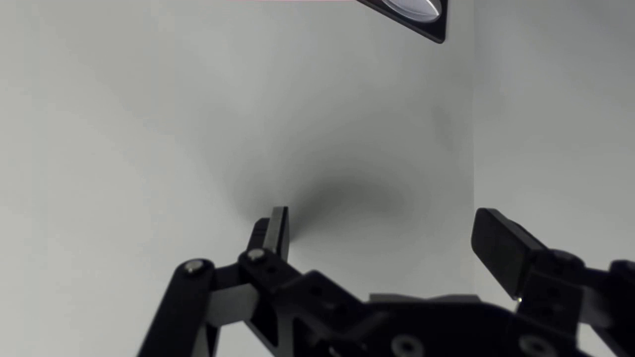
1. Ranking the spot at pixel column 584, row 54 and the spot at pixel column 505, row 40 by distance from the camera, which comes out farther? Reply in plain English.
Seen from the camera, of the spot at pixel column 584, row 54 and the spot at pixel column 505, row 40 the further one is the spot at pixel column 584, row 54.
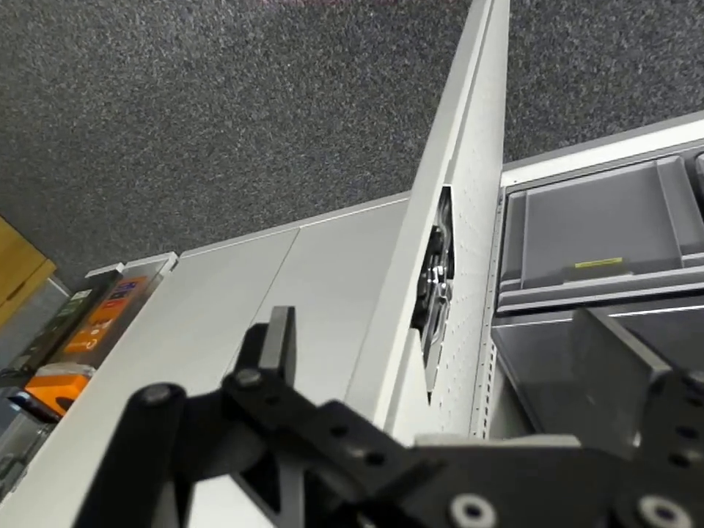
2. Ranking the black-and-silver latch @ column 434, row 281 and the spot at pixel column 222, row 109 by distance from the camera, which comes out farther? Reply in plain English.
Seen from the camera, of the black-and-silver latch @ column 434, row 281 and the spot at pixel column 222, row 109 the further one is the spot at pixel column 222, row 109.
